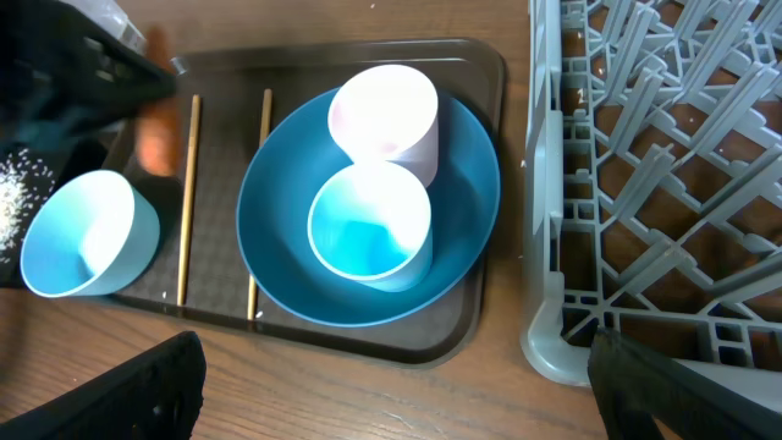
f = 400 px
1. Would shoving the light blue cup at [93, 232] rightward bring it closer to the middle of the picture?
yes
2. Suppose the light blue cup gets bumped rightward in the photo. Does that move it toward the centre?
yes
3. With the camera turning rightward, would whatever is at the centre of the current view leave the shot later or earlier than the grey lattice plastic rack at [655, 127]?
earlier
